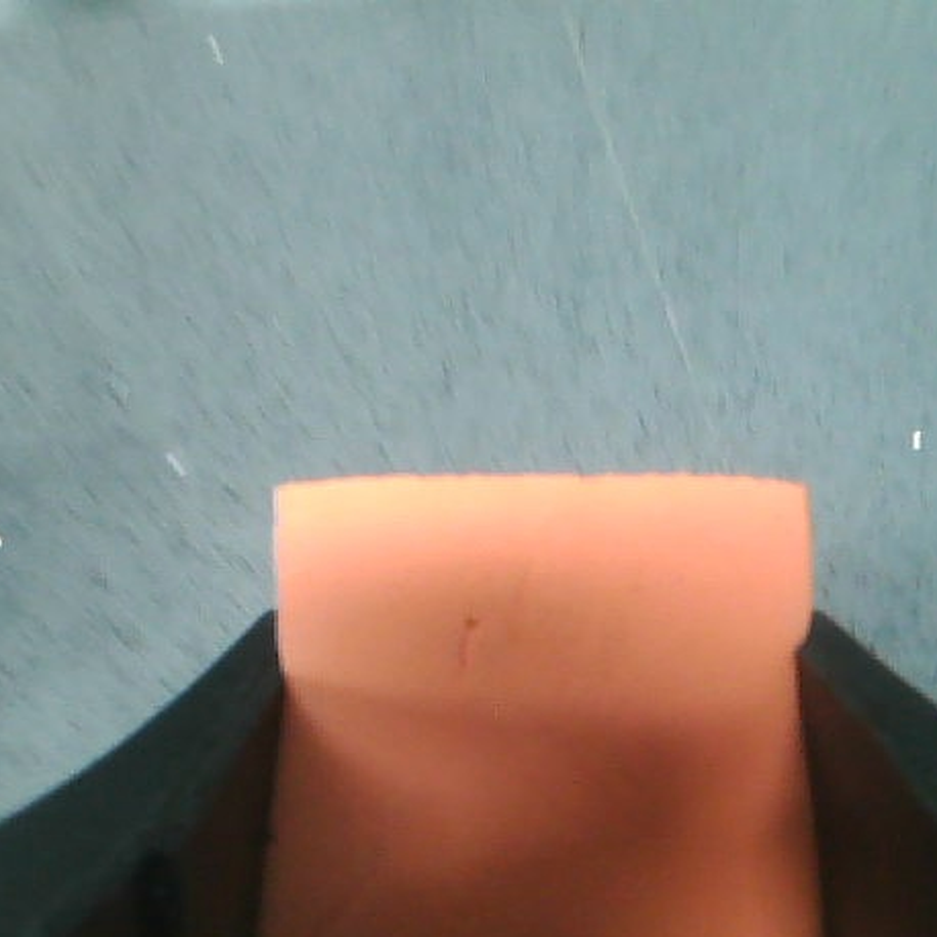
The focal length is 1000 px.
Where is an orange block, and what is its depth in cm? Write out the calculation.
Location: (543, 766)
Opposite edges: (283, 728), (798, 728)
Apparent size = 798 - 283 = 515 px
Physical size ≈ 5.1 cm
Distance from the camera = focal length × physical size / apparent size = 1000 × 5.1 / 515 = 9.9 cm
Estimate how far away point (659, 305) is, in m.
0.33
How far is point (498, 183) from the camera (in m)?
0.35
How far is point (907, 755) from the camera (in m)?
0.08
